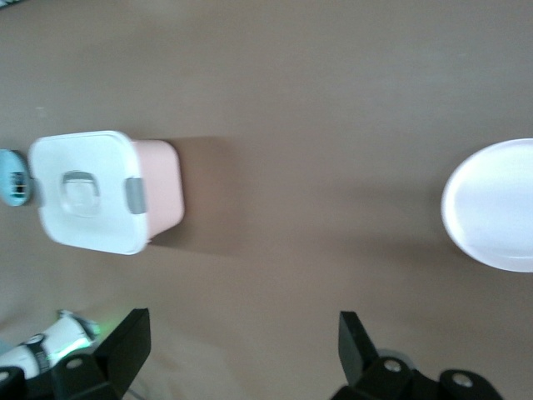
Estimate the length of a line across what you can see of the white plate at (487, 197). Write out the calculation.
Physical size ≈ 16.9 cm
Edge pixels: (487, 147), (487, 264)
Size in the image = 264 - 147 = 117 px
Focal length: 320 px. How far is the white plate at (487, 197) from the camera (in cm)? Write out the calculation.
Distance from the camera = focal length × physical size / size in the image = 320 × 16.9 / 117 = 46.2 cm
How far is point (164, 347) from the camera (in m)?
0.87
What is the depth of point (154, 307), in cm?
85.3
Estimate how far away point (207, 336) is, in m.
0.78
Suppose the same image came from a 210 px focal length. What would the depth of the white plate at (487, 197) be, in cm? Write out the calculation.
Distance from the camera = focal length × physical size / size in the image = 210 × 16.9 / 117 = 30.3 cm
